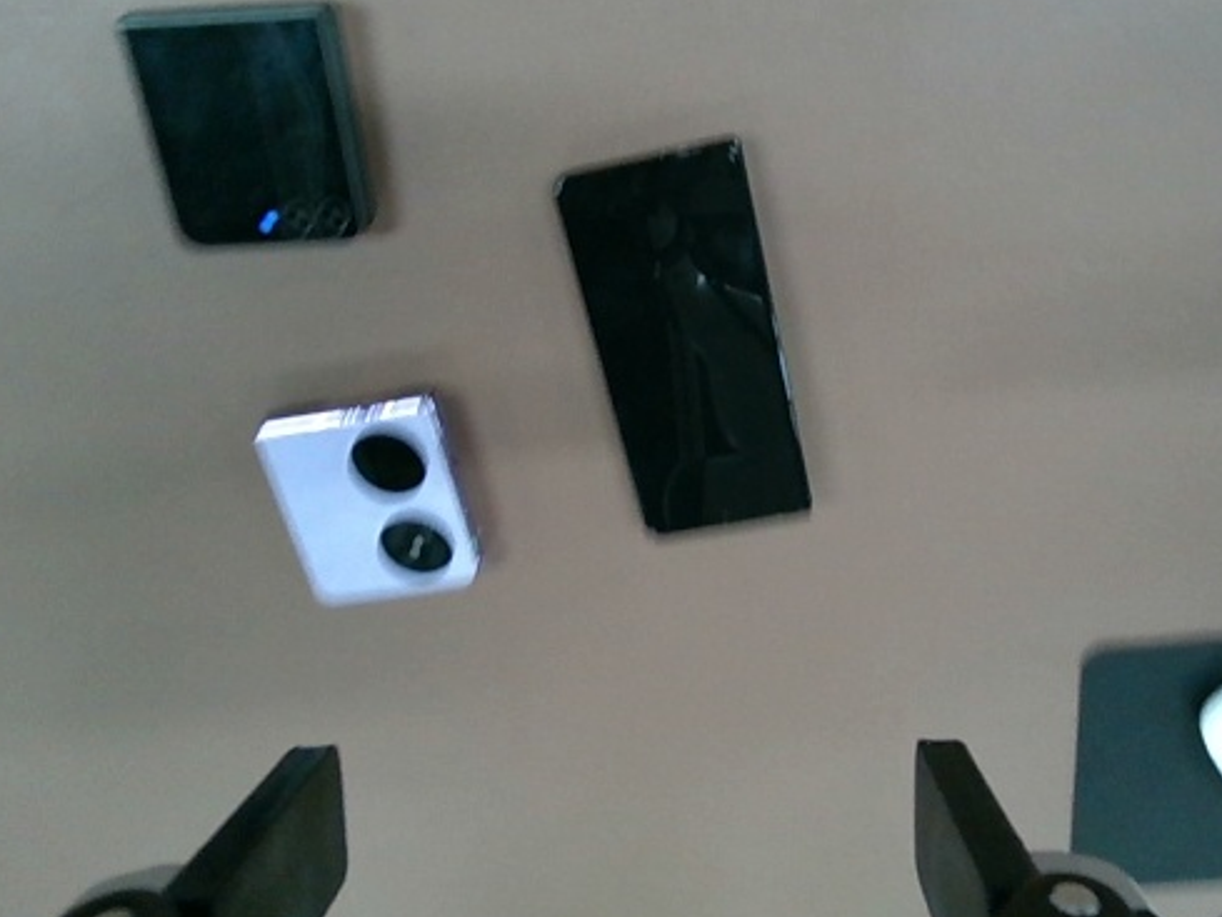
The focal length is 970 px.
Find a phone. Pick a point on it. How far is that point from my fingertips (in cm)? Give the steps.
Where the fingertips would meet: at (634, 761), depth ≈ 16.4 cm
Phone: at (663, 233), depth ≈ 36.7 cm
Forward = object depth - fingertip depth = 36.7 - 16.4 = 20.3 cm
Right of the fingertips ≈ -0.2 cm
Down from the fingertips ≈ -12.3 cm
Total distance = √(forward² + right² + down²) = √(20.3² + (-0.2)² + (-12.3)²) = 23.7 cm
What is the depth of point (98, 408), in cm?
40.2
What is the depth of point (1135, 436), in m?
0.402
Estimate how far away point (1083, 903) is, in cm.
10.1
